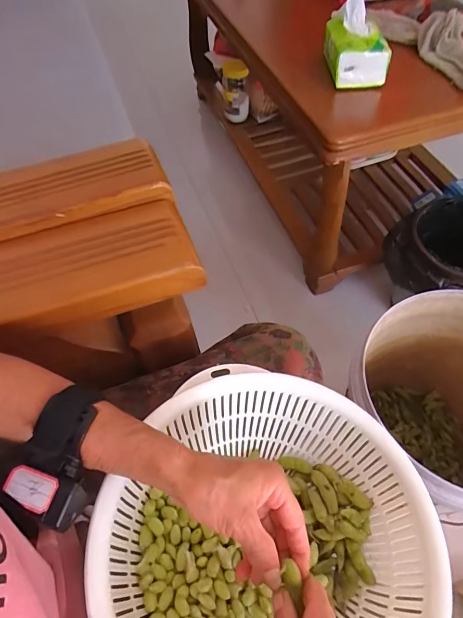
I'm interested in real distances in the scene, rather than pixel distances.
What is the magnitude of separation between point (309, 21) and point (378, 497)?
1337mm

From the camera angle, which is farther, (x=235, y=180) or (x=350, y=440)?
(x=235, y=180)

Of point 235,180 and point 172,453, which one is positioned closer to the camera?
point 172,453

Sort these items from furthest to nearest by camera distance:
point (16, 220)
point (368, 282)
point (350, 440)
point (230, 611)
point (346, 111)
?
1. point (368, 282)
2. point (346, 111)
3. point (16, 220)
4. point (350, 440)
5. point (230, 611)

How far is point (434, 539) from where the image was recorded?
0.967 ft

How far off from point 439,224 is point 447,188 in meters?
0.178

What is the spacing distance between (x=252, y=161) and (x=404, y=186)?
1.594ft

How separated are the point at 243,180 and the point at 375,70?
2.012ft

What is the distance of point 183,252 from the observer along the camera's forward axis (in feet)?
1.303

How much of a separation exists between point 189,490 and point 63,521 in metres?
0.092

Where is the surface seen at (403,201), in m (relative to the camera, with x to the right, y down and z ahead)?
(0.560, -0.349, 1.241)

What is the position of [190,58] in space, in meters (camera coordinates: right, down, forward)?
(-0.137, -0.845, 1.340)

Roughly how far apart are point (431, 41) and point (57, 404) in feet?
3.101

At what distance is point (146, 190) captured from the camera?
438mm

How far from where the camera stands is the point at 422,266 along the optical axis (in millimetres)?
763

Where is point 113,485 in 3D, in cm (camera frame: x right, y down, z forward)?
(-9.2, 13.9, 29.9)

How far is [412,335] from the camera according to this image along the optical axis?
67.9cm

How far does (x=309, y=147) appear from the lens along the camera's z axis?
48.14 inches

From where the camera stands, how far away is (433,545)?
293 mm

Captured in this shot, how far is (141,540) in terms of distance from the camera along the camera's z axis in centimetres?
33.0

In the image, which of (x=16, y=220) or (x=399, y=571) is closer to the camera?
(x=399, y=571)

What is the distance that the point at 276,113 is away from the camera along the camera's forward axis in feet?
4.205

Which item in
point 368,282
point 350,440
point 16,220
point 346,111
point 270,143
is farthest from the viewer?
point 270,143
